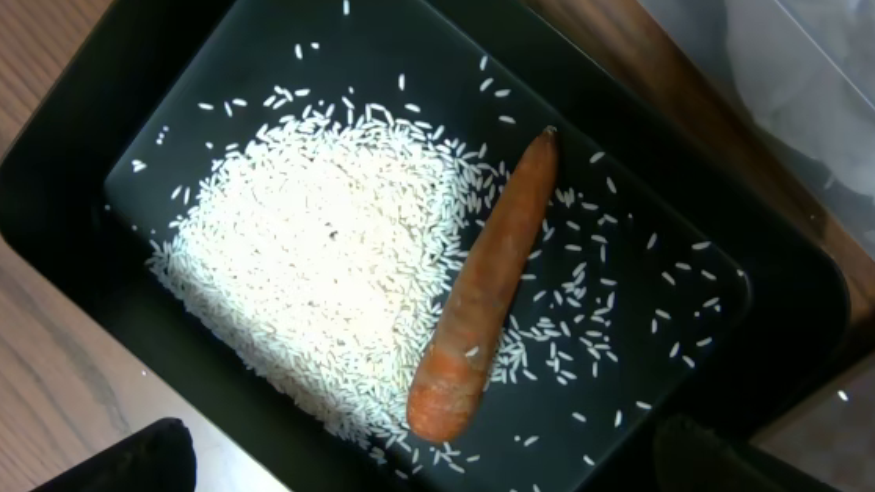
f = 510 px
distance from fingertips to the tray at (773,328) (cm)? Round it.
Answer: Roughly 17 cm
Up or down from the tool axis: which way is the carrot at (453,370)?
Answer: Down
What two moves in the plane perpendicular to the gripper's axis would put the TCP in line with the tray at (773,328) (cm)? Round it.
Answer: Right by 14 cm, down by 4 cm
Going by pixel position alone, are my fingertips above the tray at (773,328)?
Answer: No
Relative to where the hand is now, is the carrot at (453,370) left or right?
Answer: Right
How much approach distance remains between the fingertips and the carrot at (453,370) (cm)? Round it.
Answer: Roughly 9 cm
